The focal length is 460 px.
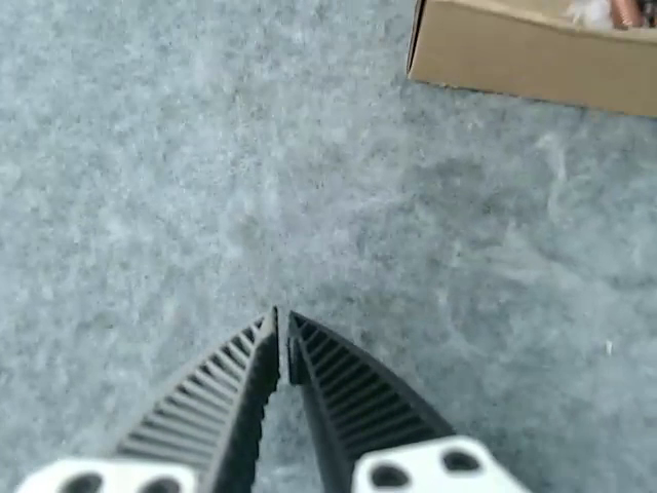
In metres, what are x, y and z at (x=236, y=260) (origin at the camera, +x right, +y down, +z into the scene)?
(-0.032, 0.004, 0.161)

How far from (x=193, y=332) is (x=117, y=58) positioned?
0.12m

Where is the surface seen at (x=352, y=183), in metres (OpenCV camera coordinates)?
(0.009, -0.024, 0.168)

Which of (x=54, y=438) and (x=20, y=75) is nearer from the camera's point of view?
(x=54, y=438)

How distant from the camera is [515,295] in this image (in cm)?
15.3

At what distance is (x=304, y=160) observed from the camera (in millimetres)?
172

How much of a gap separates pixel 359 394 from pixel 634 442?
0.10 meters

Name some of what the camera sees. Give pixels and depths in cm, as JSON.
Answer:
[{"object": "box", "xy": [534, 64], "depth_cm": 16.0}]

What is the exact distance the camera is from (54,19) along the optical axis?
204 mm

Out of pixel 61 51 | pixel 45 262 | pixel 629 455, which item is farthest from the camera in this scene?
pixel 61 51

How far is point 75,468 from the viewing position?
7.1cm

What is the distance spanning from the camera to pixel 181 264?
0.531 ft

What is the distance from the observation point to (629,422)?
13.9cm

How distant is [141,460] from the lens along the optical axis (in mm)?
78

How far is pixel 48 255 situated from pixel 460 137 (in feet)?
0.51

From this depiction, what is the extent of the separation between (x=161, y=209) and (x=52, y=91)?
2.96 inches

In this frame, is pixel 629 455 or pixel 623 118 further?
pixel 623 118

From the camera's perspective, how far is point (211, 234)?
165mm
